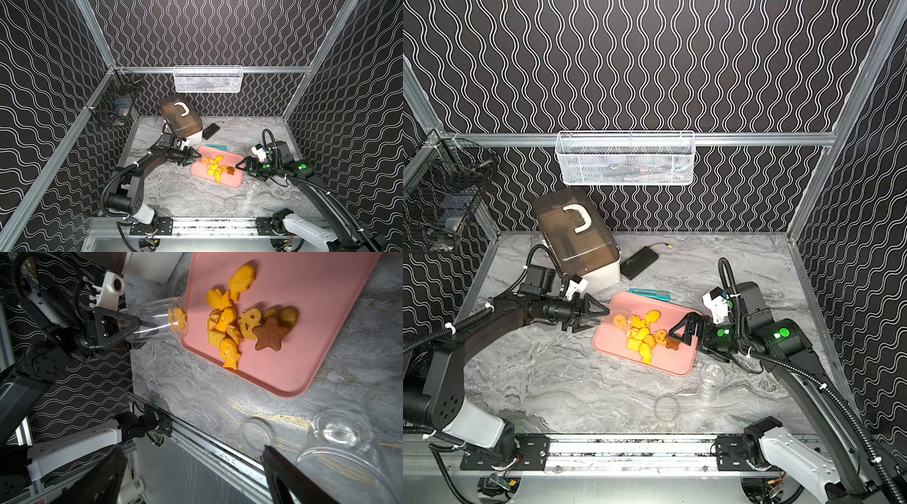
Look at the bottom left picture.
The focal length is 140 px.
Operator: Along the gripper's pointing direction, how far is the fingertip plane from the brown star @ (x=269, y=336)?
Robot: 15.5 cm in the pointing direction.
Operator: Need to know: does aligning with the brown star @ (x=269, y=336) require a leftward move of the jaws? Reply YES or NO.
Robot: NO
